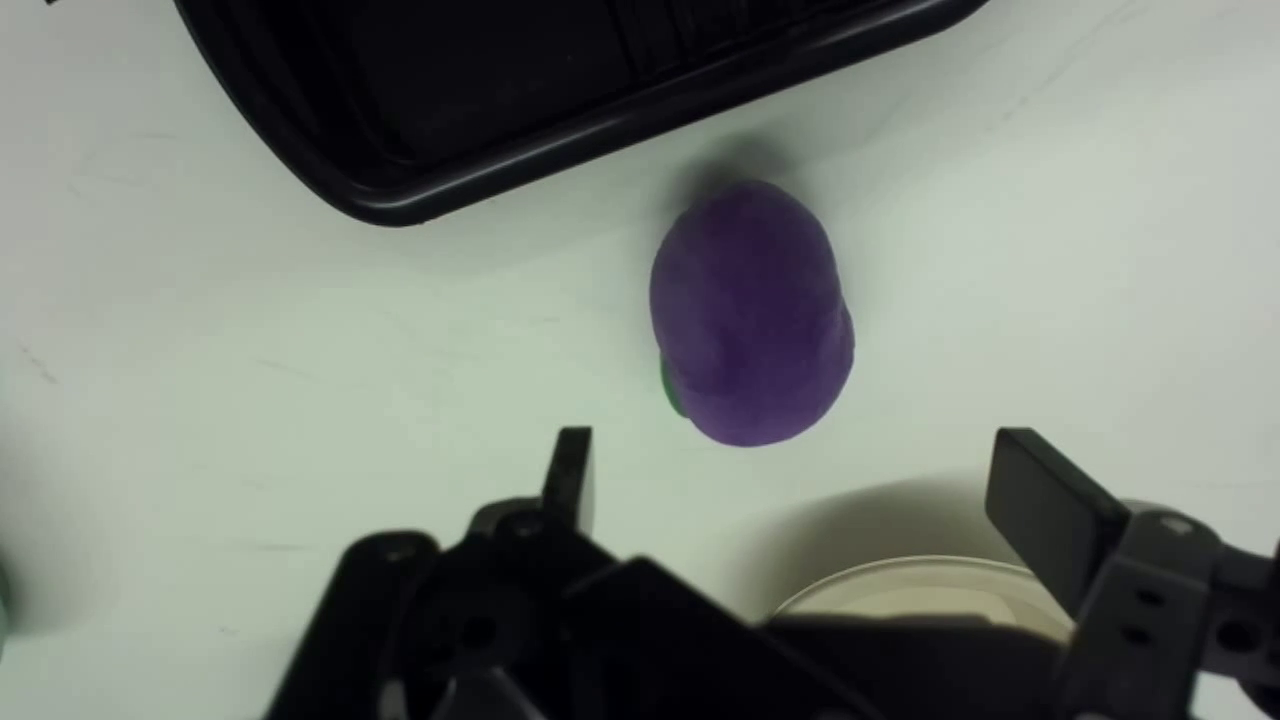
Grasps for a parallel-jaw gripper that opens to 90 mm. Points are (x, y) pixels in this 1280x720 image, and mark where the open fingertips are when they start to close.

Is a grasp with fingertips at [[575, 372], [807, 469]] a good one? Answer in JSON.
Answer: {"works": false, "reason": "slips"}

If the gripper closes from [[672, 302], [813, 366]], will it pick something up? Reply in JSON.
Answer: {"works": false, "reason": "too_narrow"}

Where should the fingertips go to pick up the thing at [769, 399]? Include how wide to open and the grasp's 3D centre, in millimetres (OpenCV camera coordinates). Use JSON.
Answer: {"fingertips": [[618, 335], [893, 304]], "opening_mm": 88, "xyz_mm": [34, -14, 236]}

